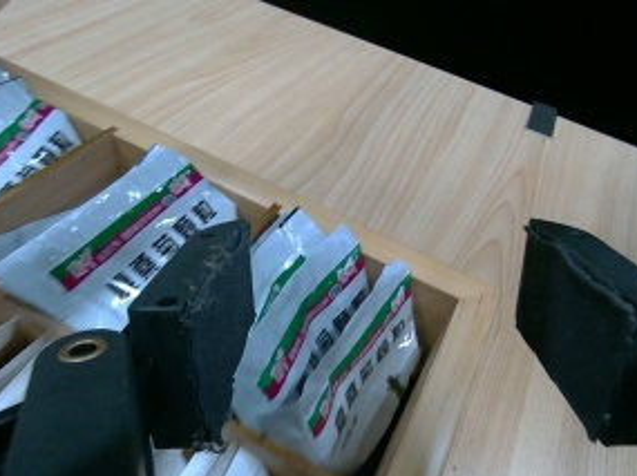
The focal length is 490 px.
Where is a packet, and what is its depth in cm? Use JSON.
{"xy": [81, 271], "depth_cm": 13.6}
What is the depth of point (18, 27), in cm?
34.2
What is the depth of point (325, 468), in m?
0.124
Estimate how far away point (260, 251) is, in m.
0.147
